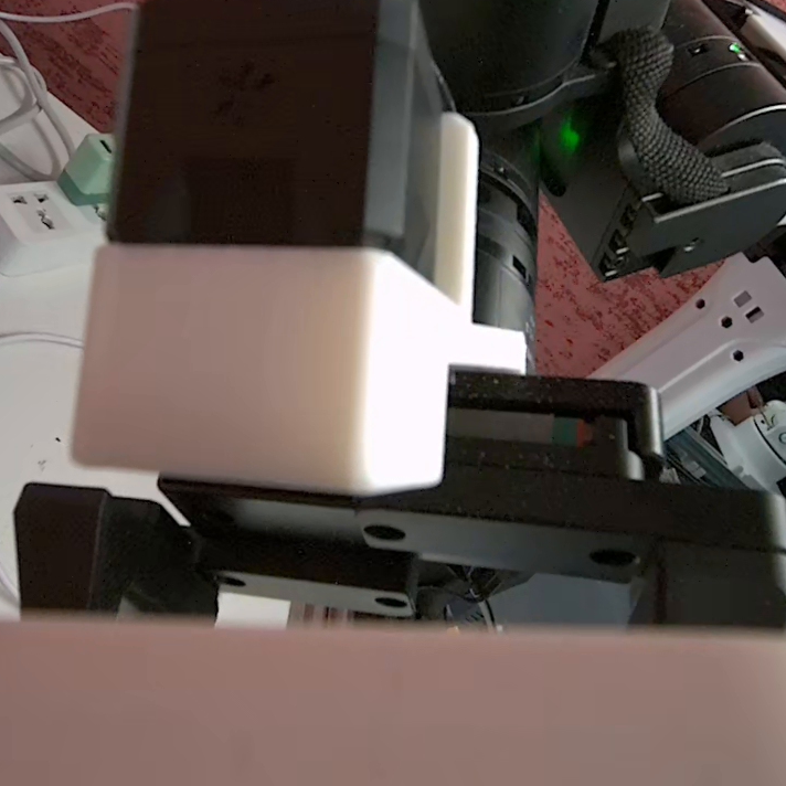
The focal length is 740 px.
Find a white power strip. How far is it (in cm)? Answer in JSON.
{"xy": [48, 230], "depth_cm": 50.1}
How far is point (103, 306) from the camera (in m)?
0.08
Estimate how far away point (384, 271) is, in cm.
7.0
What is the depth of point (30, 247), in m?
0.49
